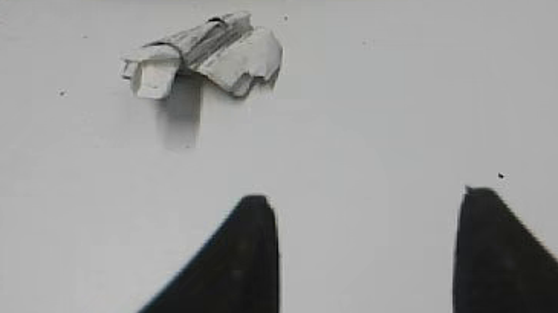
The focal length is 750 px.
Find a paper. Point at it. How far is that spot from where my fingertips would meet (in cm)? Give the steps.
Where the fingertips would meet: at (370, 254), depth ≈ 12.1 cm
Paper: at (237, 54), depth ≈ 42.9 cm
Ahead = object depth - fingertip depth = 42.9 - 12.1 = 30.8 cm
Right of the fingertips ≈ -7.9 cm
Down from the fingertips ≈ -5.0 cm
Distance = √(ahead² + right² + down²) = √(30.8² + (-7.9)² + (-5.0)²) = 32.2 cm
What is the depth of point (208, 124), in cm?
41.4
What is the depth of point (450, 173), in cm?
39.3
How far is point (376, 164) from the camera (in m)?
0.397
